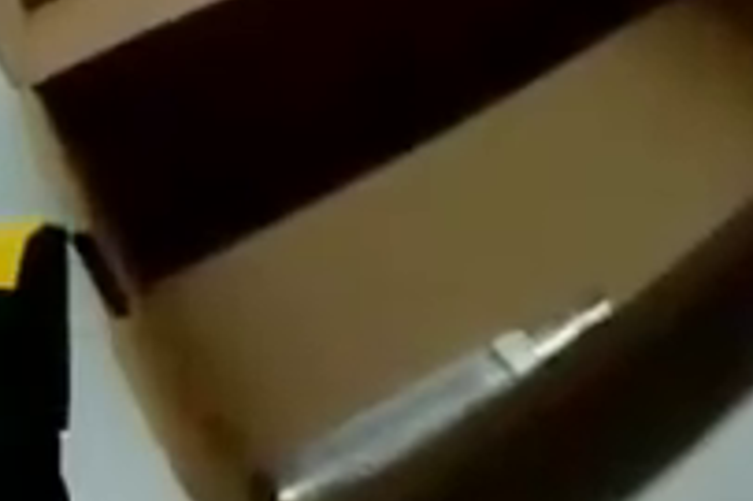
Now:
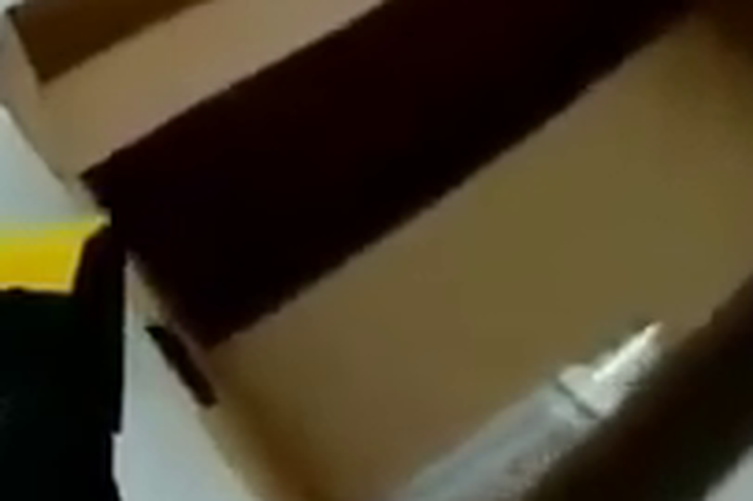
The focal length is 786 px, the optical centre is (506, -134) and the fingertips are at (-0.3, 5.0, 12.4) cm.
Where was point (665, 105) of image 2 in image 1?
[657, 81]
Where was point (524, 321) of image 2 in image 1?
[477, 279]
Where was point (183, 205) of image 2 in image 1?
[143, 133]
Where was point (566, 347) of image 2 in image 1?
[516, 309]
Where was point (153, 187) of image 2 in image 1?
[113, 108]
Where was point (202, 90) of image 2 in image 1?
[170, 13]
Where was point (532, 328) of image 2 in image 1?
[483, 287]
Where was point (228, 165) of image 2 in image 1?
[185, 94]
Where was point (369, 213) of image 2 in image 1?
[332, 161]
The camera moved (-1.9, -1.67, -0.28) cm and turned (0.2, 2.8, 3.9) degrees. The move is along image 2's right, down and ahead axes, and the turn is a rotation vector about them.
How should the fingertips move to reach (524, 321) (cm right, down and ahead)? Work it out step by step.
Match in image 1: (477, 279)
Lens distortion: significant, but it mostly cancels in the depth
Without the rotation = (477, 279) rotated by (-0.2, -2.8, -3.9) degrees = (467, 286)
Parallax in x = 467 - 524 = -57 px
Pixels from centre = 467 - 506 = -39 px
Depth = (focal length * move right - pixels from centre * move ahead) / parallax = (786 * (-1.9) - (-39) * (-0.28)) / (-57) = (-1493.4 - 10.92) / (-57) = -1504.32 / (-57) = 26.4 cm
Right of the camera ~ 0.7 cm
Down from the camera ~ 17.3 cm
Offset = (right, down, depth) - fingertips = (0.7, 17.3, 26.4) - (-0.3, 5.0, 12.4) = (1.0, 12.3, 14.0) cm
Between the fingers? no
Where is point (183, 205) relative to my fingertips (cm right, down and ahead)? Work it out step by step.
Match in image 1: (143, 133)
Lens distortion: significant, but it mostly cancels in the depth
Without the rotation = (143, 133) rotated by (-0.2, -2.8, -3.9) degrees = (115, 168)
Parallax in x = 115 - 183 = -68 px
Pixels from centre = 115 - 506 = -391 px
Depth = (focal length * move right - pixels from centre * move ahead) / parallax = (786 * (-1.9) - (-391) * (-0.28)) / (-68) = (-1493.4 - 109.48) / (-68) = -1602.88 / (-68) = 23.6 cm
Right of the camera ~ -11.1 cm
Down from the camera ~ 11.6 cm
Offset = (right, down, depth) - fingertips = (-11.1, 11.6, 23.6) - (-0.3, 5.0, 12.4) = (-10.8, 6.6, 11.2) cm
Between the fingers? no
